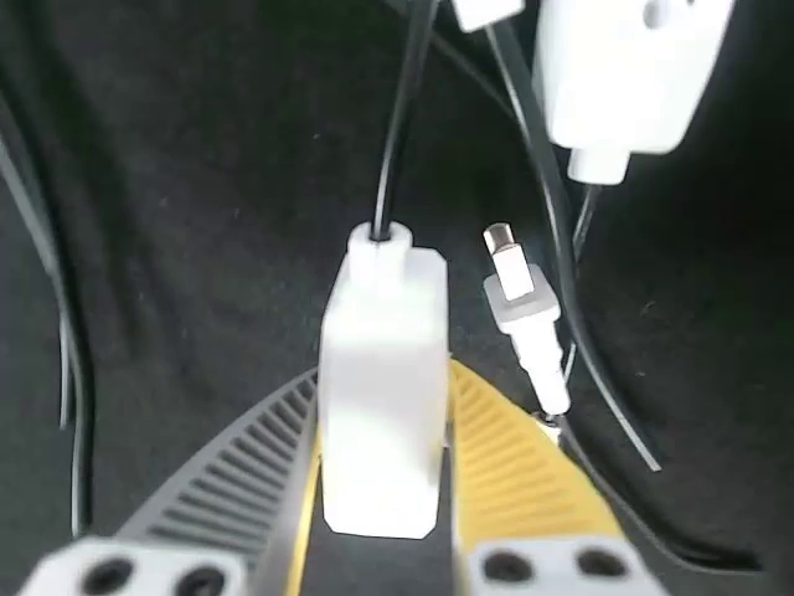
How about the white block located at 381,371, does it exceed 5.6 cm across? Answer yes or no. No
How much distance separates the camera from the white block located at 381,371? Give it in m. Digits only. 0.10
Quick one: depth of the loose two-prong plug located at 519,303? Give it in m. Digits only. 0.13
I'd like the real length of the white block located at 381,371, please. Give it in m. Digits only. 0.06
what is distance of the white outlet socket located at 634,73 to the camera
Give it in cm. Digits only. 10
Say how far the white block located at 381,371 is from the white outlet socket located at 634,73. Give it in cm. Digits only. 7
